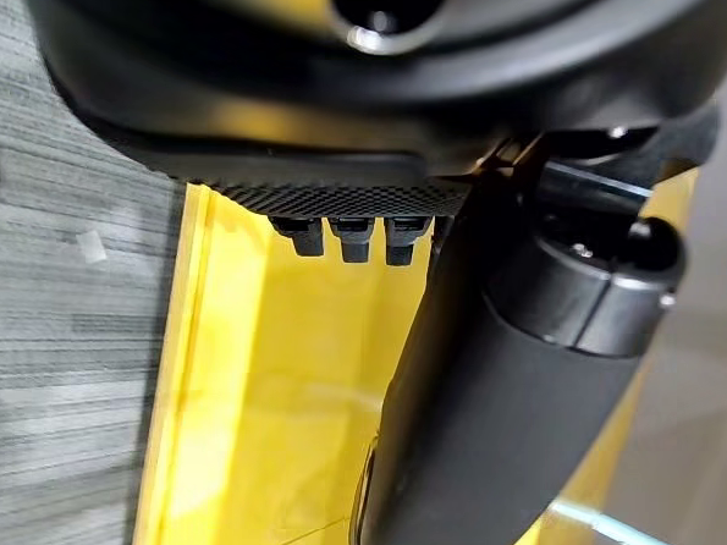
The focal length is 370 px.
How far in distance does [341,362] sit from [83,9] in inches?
24.13

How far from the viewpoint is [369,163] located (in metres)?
0.06

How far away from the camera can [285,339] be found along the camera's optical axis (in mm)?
541

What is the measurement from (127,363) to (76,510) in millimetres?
236

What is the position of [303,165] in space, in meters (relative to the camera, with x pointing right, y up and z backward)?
(-0.010, 0.018, -0.065)

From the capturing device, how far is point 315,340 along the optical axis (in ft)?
1.90

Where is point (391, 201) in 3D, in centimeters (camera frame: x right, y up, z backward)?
(0.7, 1.9, -9.8)

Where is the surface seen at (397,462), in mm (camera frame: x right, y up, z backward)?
(8, -43, -81)

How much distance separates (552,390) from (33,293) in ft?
2.07

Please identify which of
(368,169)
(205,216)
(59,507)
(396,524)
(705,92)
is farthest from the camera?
(59,507)

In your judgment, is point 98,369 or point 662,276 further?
point 98,369

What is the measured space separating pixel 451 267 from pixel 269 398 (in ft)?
1.75

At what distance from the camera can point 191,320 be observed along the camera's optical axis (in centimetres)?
44.6

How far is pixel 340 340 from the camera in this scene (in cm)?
61.6

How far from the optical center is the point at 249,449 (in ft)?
1.76

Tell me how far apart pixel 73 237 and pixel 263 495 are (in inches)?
17.99

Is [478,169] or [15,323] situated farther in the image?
[15,323]

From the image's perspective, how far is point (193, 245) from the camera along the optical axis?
0.43 metres

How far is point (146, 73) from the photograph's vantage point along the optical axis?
4.8 centimetres

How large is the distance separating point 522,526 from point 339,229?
0.14 m

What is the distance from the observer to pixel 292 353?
1.822 ft

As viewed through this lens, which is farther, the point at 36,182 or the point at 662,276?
the point at 36,182

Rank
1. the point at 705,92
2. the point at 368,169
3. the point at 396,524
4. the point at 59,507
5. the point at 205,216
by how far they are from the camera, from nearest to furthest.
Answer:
the point at 705,92, the point at 368,169, the point at 396,524, the point at 205,216, the point at 59,507
